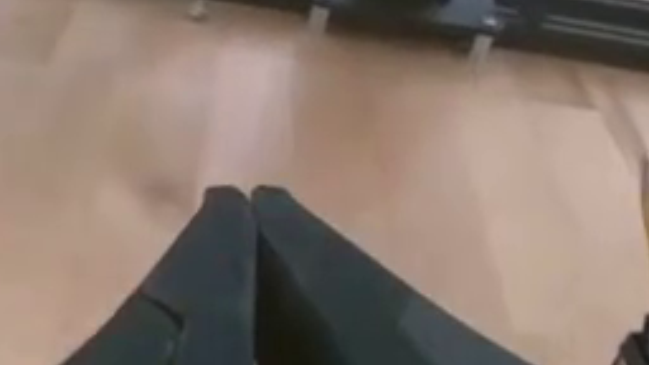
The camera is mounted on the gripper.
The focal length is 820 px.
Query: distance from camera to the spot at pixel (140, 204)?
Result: 37.6 cm
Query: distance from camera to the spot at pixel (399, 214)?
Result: 41.4 cm
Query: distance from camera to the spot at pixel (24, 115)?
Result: 40.3 cm
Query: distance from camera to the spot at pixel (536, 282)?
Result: 40.2 cm
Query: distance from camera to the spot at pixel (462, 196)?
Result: 43.7 cm
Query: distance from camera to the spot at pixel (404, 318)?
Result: 7.4 cm
